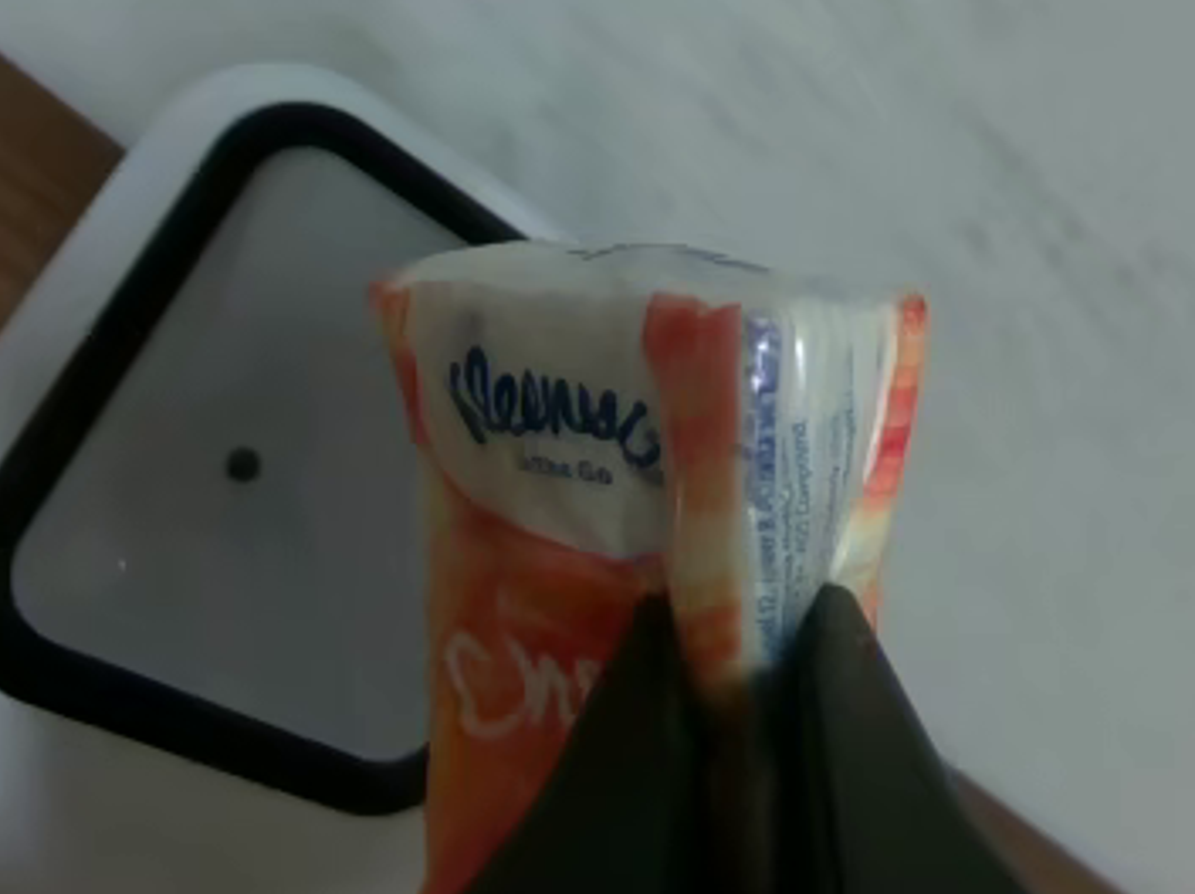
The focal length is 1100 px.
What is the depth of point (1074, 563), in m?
0.267
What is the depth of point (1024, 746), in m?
0.330
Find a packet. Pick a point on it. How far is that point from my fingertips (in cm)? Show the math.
Where the fingertips would meet: at (729, 693), depth ≈ 9.5 cm
Packet: at (661, 394), depth ≈ 8.6 cm
Forward = object depth - fingertip depth = 8.6 - 9.5 = -0.9 cm
Right of the fingertips ≈ -0.5 cm
Down from the fingertips ≈ -2.7 cm
Distance = sqrt(forward^2 + right^2 + down^2) = sqrt((-0.9)^2 + (-0.5)^2 + (-2.7)^2) = 2.9 cm
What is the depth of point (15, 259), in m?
0.210
